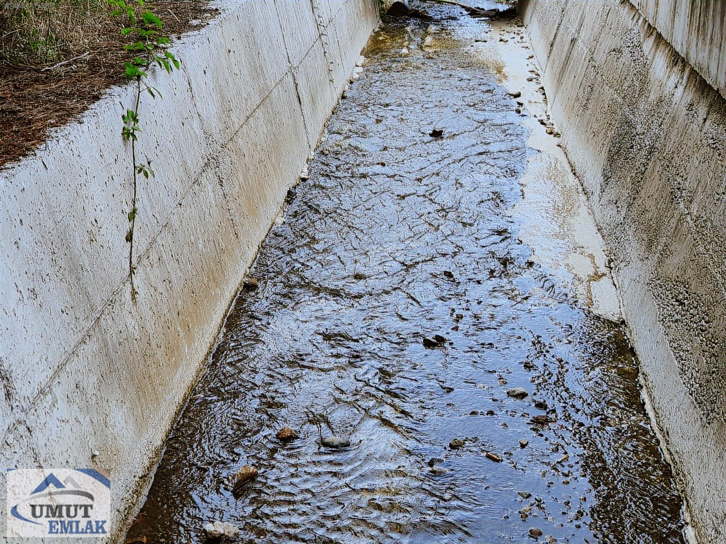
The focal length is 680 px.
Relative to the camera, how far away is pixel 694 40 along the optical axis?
4309mm

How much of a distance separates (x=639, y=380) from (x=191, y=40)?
11.8 ft

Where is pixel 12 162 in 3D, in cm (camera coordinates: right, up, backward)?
(-137, 43, -264)

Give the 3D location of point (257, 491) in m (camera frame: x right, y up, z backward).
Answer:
(-0.51, -1.06, -3.25)

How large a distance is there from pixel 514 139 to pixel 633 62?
6.64 ft

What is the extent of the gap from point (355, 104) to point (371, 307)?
15.9 ft

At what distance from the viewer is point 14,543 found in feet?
7.40

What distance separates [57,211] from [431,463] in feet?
6.92

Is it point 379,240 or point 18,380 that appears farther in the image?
point 379,240

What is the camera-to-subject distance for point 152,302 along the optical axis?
11.5ft

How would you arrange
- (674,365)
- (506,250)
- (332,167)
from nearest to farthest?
(674,365)
(506,250)
(332,167)

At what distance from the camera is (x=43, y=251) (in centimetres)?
263

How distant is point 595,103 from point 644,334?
3.14 meters

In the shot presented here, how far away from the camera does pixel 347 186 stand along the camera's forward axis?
6.51m

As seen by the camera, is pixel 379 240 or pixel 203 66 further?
pixel 379 240

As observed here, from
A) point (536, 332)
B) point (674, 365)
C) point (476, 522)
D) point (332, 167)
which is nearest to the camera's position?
point (476, 522)

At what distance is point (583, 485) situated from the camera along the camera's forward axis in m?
3.31

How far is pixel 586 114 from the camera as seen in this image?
22.2 ft

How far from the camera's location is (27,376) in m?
2.42

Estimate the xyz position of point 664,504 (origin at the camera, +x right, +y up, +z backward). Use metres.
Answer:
(1.44, -1.11, -3.23)

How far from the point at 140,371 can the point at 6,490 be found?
3.51 feet

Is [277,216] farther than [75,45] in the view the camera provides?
Yes

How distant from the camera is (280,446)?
139 inches
